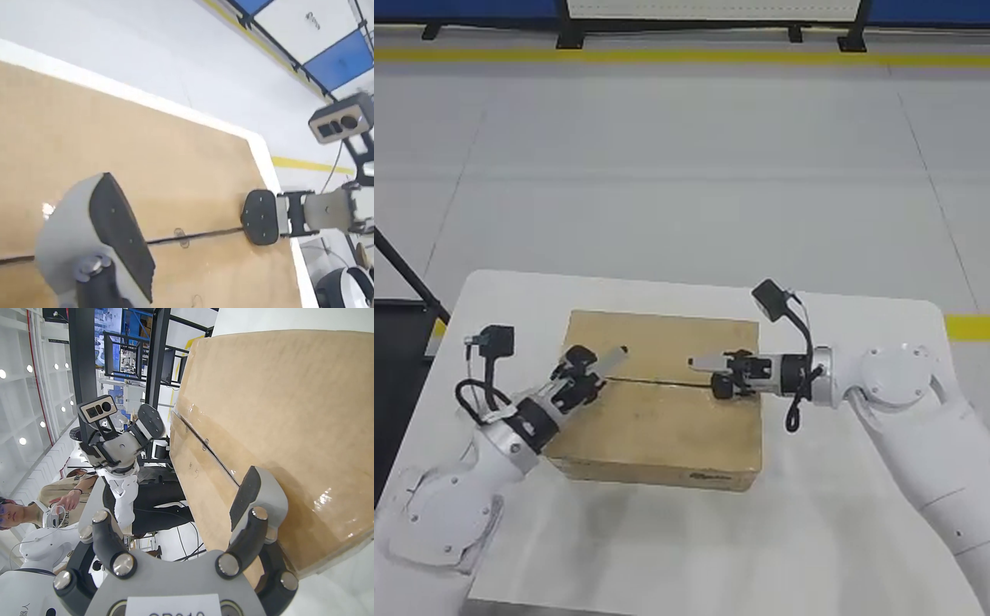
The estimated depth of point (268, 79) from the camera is 3.12 meters.
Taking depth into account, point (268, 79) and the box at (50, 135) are 3.21 meters apart.
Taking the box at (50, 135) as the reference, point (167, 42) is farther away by 1.76 meters.
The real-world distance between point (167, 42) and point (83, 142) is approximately 1.89 meters.
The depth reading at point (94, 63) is 1.44 meters.
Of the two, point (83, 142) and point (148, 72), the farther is point (148, 72).
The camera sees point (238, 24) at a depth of 3.07 meters.
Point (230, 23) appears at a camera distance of 2.89 meters.
